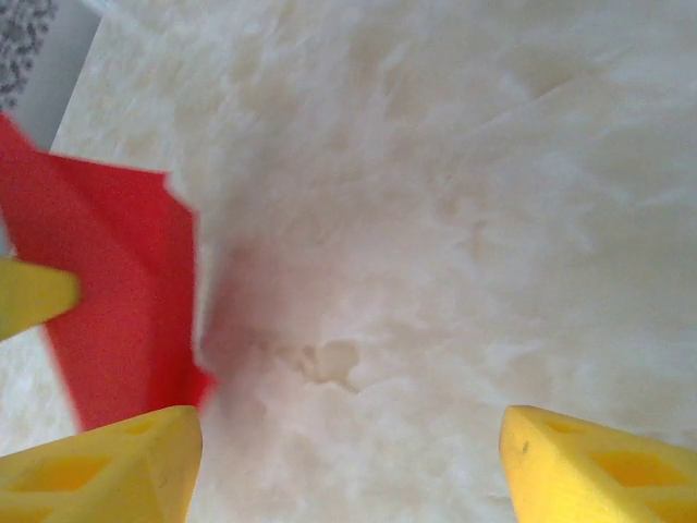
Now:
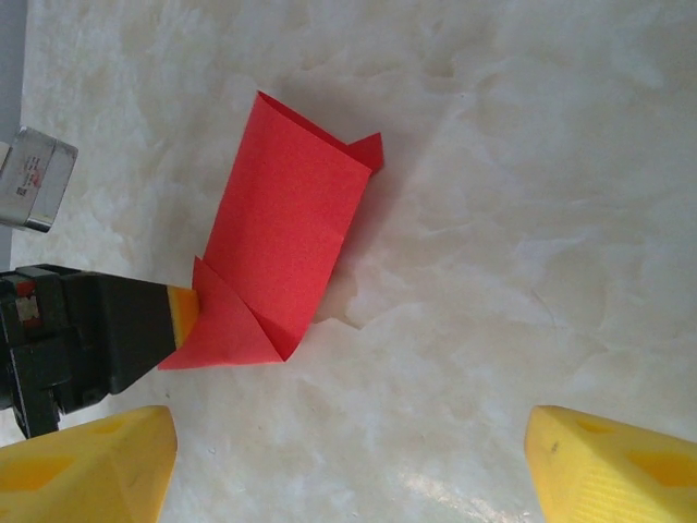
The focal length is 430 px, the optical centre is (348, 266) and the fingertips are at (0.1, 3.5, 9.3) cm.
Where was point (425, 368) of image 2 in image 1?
[408, 431]
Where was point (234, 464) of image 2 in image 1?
[215, 506]
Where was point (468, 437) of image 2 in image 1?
[437, 492]
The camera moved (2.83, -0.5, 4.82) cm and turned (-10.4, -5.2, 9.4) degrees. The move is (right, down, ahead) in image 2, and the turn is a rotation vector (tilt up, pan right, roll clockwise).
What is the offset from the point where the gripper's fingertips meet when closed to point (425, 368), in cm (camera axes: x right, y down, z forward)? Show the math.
Match in image 1: (408, 431)
Lens distortion: small
Corrected for the turn = (408, 431) rotated by (10.4, 5.2, -9.4) degrees = (464, 334)
Parallax in x = 464 - 425 = 39 px
Pixels from centre = 464 - 348 = 116 px
Depth = (focal length * move right - pixels from centre * move ahead) / parallax = (430 * 2.83 - 116 * 4.82) / 39 = (1216.9 - 559.12) / 39 = 657.78 / 39 = 16.9 cm
Right of the camera = (x - centre x) * depth / focal length = (425 - 348) * 16.9 / 430 = 3.0 cm
Down from the camera = (y - centre y) * depth / focal length = (368 - 266) * 16.9 / 430 = 4.0 cm
From the fingertips = (right, down, depth) - fingertips = (3.0, 4.0, 16.9) - (0.1, 3.5, 9.3) = (2.9, 0.5, 7.6) cm
Between the fingers? no
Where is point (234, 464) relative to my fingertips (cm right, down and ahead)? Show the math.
Match in image 1: (215, 506)
Lens distortion: small
Corrected for the turn = (215, 506) rotated by (10.4, 5.2, -9.4) degrees = (296, 422)
Parallax in x = 296 - 234 = 62 px
Pixels from centre = 296 - 348 = -52 px
Depth = (focal length * move right - pixels from centre * move ahead) / parallax = (430 * 2.83 - (-52) * 4.82) / 62 = (1216.9 - (-250.64)) / 62 = 1467.54 / 62 = 23.7 cm
Right of the camera = (x - centre x) * depth / focal length = (234 - 348) * 23.7 / 430 = -6.3 cm
Down from the camera = (y - centre y) * depth / focal length = (464 - 266) * 23.7 / 430 = 10.9 cm
From the fingertips = (right, down, depth) - fingertips = (-6.3, 10.9, 23.7) - (0.1, 3.5, 9.3) = (-6.4, 7.4, 14.4) cm
Between the fingers? no
